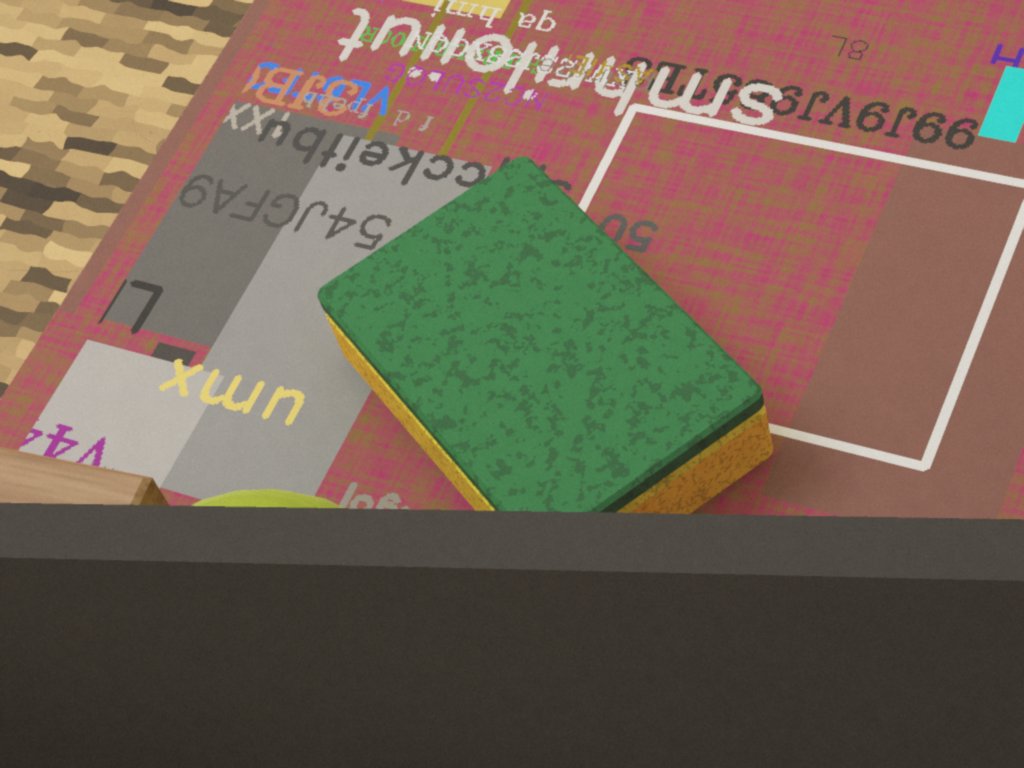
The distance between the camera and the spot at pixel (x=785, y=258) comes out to 52.4 cm.
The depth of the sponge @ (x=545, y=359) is 48.9 cm.
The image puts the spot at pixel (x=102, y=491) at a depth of 47.3 cm.
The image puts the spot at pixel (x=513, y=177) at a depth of 52.1 cm.
